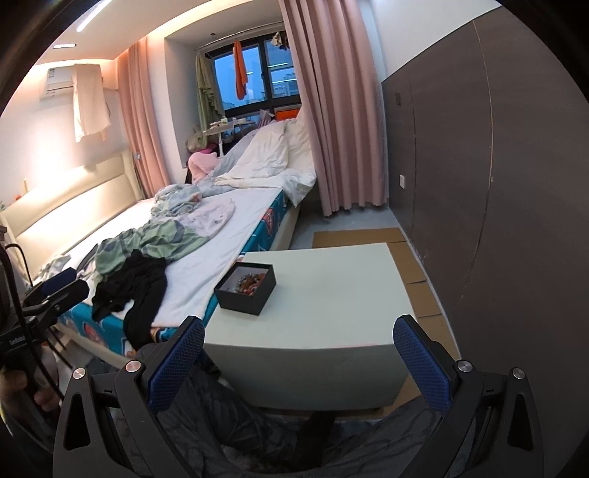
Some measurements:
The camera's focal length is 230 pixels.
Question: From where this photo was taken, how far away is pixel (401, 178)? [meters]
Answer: 1.499 meters

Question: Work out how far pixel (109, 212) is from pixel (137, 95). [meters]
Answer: 1.334 meters

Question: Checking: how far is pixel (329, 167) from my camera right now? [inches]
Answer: 69.0 inches

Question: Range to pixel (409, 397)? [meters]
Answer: 0.596 meters

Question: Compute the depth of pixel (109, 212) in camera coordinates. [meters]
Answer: 1.788 meters

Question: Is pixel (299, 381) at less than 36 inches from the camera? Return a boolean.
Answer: True

